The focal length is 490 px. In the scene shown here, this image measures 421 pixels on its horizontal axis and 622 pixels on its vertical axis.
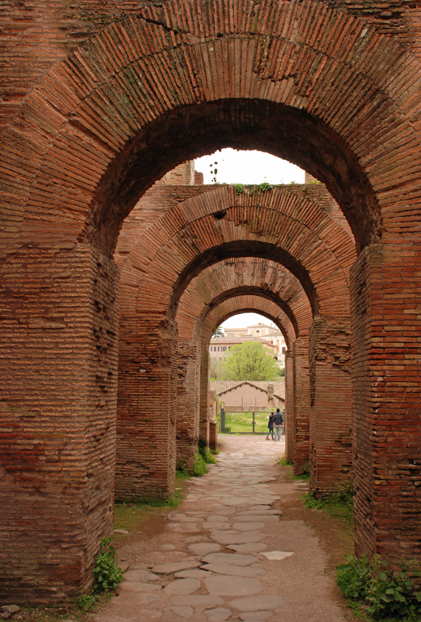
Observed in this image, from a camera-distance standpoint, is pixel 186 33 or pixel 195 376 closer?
pixel 186 33

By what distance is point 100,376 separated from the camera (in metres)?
4.67

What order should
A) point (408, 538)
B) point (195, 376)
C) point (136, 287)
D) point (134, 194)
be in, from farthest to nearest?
1. point (195, 376)
2. point (136, 287)
3. point (134, 194)
4. point (408, 538)

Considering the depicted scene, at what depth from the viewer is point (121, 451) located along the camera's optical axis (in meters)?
8.39

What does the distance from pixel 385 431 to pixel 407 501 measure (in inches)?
22.8

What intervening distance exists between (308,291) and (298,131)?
503cm

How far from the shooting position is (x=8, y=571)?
397cm

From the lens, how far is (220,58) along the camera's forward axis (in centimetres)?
458

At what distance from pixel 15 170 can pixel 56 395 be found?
6.67 ft

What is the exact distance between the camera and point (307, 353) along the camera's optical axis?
1171cm

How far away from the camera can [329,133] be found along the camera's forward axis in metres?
4.64

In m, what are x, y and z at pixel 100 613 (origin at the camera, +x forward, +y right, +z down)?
(3.99, -0.90, 2.47)

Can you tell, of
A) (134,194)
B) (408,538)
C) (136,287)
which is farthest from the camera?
(136,287)

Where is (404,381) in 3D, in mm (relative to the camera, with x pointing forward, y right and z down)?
(4129, 1635, 600)

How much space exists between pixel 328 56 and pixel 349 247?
4860 mm

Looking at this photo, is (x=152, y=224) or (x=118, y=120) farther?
(x=152, y=224)

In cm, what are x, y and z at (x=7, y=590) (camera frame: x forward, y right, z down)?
(395, -164, 226)

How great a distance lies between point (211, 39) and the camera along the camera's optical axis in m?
4.55

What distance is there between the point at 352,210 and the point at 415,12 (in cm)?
185

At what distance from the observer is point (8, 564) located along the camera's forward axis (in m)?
3.97

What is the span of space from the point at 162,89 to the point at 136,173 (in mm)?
1025

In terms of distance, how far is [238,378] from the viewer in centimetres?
4781
